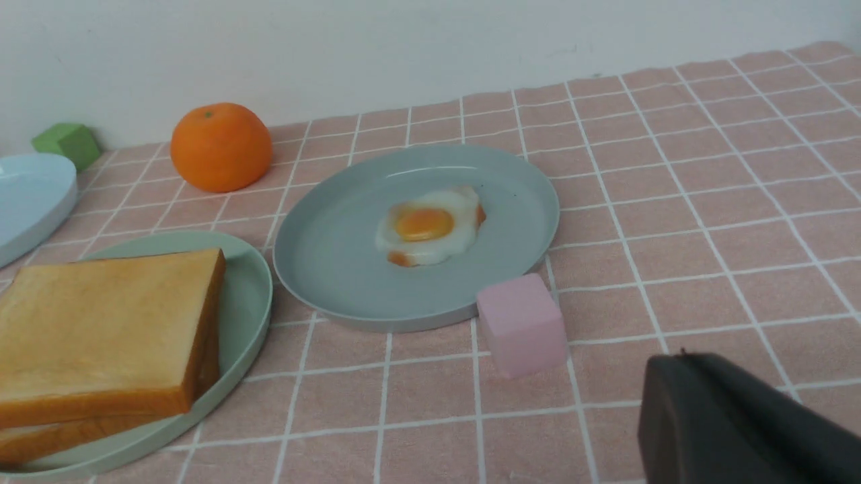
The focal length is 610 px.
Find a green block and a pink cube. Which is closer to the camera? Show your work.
Green block: at (67, 140), depth ≈ 56.1 cm
Pink cube: at (521, 323), depth ≈ 28.8 cm
Depths: 28.8 < 56.1
Closer: pink cube
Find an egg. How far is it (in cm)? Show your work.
Position in the image: (428, 226)
Endpoints: (377, 249), (482, 209)
Span in pixels = √((482 - 377)² + (249 - 209)²) = 112 px
Actual span ≈ 7.5 cm
Depth = focal length × actual span / span in pixels = 610 × 7.5 / 112 = 40.8 cm
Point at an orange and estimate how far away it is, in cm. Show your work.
Position in the image: (219, 140)
Endpoints: (172, 157), (270, 138)
Span in pixels = √((270 - 172)² + (157 - 138)²) = 100 px
Actual span ≈ 7.6 cm
Depth = focal length × actual span / span in pixels = 610 × 7.6 / 100 = 46.4 cm
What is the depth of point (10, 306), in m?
0.333
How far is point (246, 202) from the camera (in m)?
0.483
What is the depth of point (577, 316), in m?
0.331
